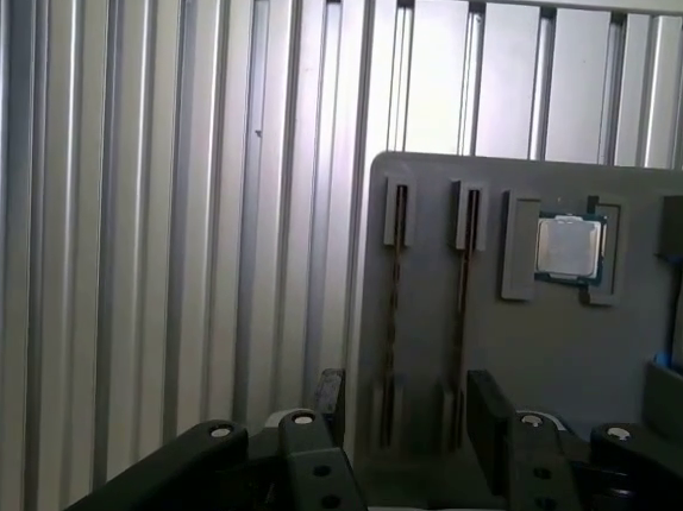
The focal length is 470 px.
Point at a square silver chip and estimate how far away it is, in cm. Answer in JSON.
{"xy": [569, 239], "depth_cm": 24.4}
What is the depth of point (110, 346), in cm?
26.2
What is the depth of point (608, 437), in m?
0.10
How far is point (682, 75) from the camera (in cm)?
25.5
